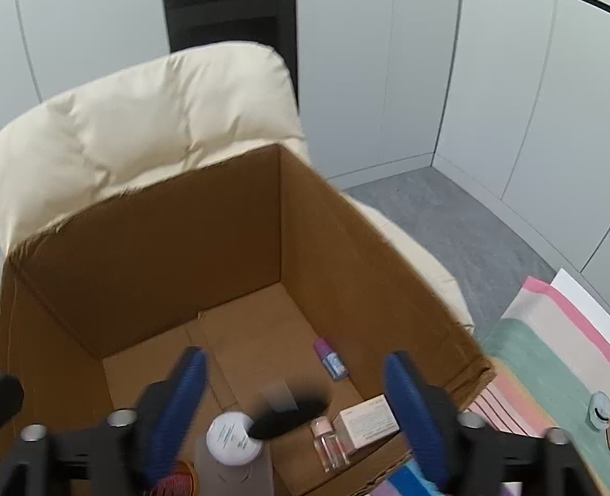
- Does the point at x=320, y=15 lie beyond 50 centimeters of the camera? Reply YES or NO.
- YES.
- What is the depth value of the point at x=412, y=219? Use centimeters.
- Approximately 123.7 centimeters.
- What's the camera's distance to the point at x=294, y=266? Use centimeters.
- Approximately 39.9 centimeters.
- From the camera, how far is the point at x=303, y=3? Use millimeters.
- Approximately 763 millimeters.
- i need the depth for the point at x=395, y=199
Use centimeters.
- Approximately 132.7 centimeters.
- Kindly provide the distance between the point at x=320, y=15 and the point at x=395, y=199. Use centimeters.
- Approximately 79.8 centimeters.
